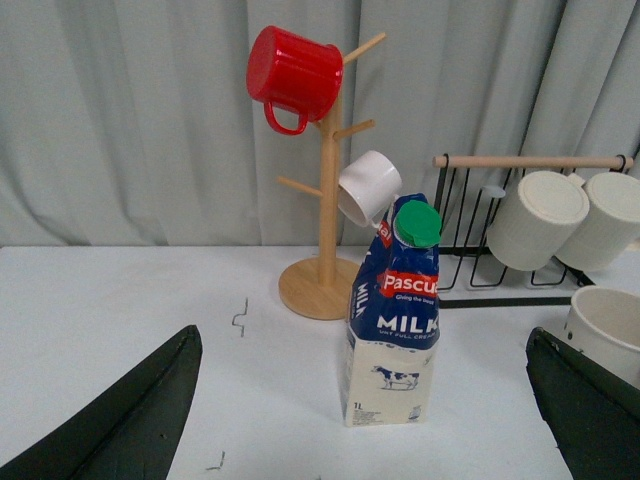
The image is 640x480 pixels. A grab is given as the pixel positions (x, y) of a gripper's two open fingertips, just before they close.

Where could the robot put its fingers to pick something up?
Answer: [[361, 224], [460, 242]]

